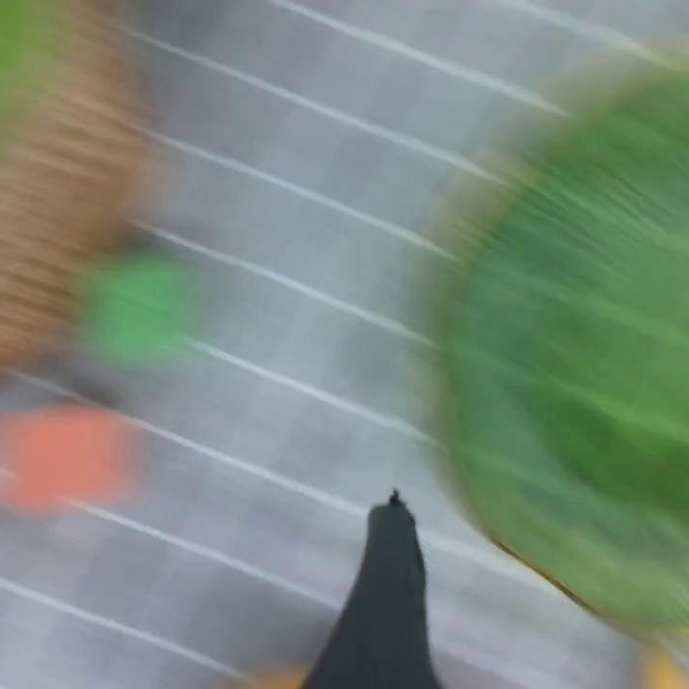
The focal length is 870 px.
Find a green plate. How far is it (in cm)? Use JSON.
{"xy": [667, 343], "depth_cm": 34.6}
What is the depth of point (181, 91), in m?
0.393
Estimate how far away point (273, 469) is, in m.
0.361
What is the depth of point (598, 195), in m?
0.359
